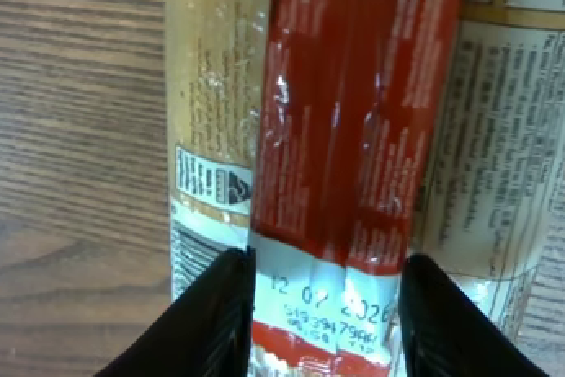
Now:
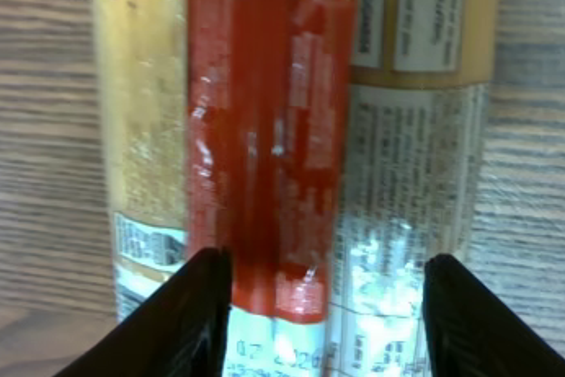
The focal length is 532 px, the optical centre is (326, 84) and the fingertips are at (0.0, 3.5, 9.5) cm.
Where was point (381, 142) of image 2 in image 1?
[481, 86]
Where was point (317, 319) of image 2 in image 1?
[392, 271]
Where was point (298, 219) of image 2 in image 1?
[384, 162]
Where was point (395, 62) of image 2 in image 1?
out of view
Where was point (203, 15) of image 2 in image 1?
out of view
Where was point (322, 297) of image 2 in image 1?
[400, 249]
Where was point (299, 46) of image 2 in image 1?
out of view
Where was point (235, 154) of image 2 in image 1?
[320, 87]
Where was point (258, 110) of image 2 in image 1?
[353, 38]
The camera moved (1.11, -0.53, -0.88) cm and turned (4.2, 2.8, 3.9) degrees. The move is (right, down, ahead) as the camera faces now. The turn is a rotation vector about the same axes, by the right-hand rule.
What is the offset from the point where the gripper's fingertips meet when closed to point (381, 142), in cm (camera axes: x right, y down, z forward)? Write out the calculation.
Match in image 1: (481, 86)
Lens distortion: small
With the camera's turn undone = (481, 86) rotated by (-4.2, -2.8, -3.9) degrees = (455, 115)
Parallax in x = 455 − 381 = 74 px
Pixels from centre = 455 − 326 = 129 px
Depth = (focal length × move right − pixels from centre × move ahead) ÷ parallax = (532 × 1.11 − 129 × (-0.88)) ÷ 74 = (590.52 − (-113.52)) ÷ 74 = 704.04 ÷ 74 = 9.5 cm
Right of the camera = (x − centre x) × depth ÷ focal length = (381 − 326) × 9.5 ÷ 532 = 1.0 cm
Down from the camera = (y − centre y) × depth ÷ focal length = (142 − 84) × 9.5 ÷ 532 = 1.0 cm
Offset = (right, down, depth) − fingertips = (1.0, 1.0, 9.5) − (0.0, 3.5, 9.5) = (1.0, -2.5, 0.0) cm
If I closed now, would that point be between the fingertips? no
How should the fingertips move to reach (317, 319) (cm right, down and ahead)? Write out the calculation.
Match in image 1: (392, 271)
Lens distortion: small
With the camera's turn undone = (392, 271) rotated by (-4.2, -2.8, -3.9) degrees = (381, 311)
Parallax in x = 381 − 317 = 64 px
Pixels from centre = 381 − 326 = 55 px
Depth = (focal length × move right − pixels from centre × move ahead) ÷ parallax = (532 × 1.11 − 55 × (-0.88)) ÷ 64 = (590.52 − (-48.4)) ÷ 64 = 638.92 ÷ 64 = 10.0 cm
Right of the camera = (x − centre x) × depth ÷ focal length = (317 − 326) × 10.0 ÷ 532 = -0.2 cm
Down from the camera = (y − centre y) × depth ÷ focal length = (319 − 84) × 10.0 ÷ 532 = 4.4 cm
Offset = (right, down, depth) − fingertips = (-0.2, 4.4, 10.0) − (0.0, 3.5, 9.5) = (-0.2, 0.9, 0.5) cm
If I closed now, would that point be between the fingertips? maybe
